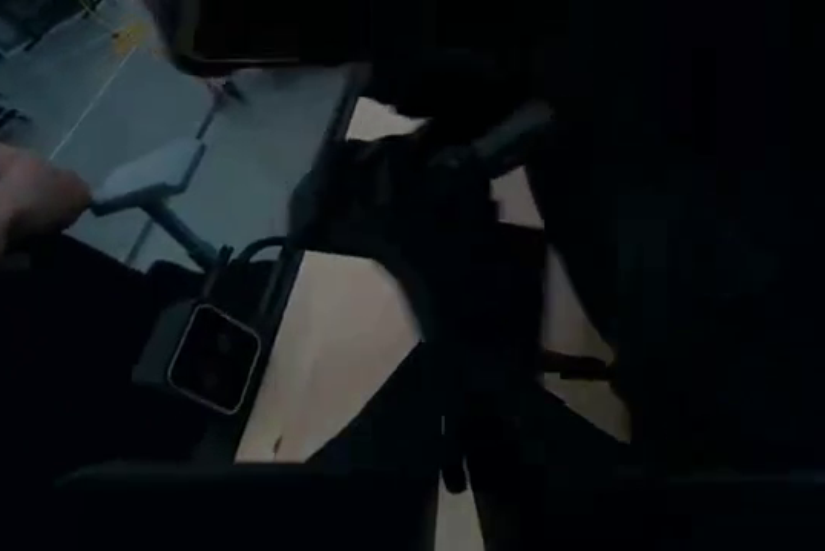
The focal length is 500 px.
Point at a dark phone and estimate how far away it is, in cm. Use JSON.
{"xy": [215, 361], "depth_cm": 23.4}
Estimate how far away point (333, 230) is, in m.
0.148
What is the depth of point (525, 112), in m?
0.117
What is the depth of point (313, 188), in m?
0.155
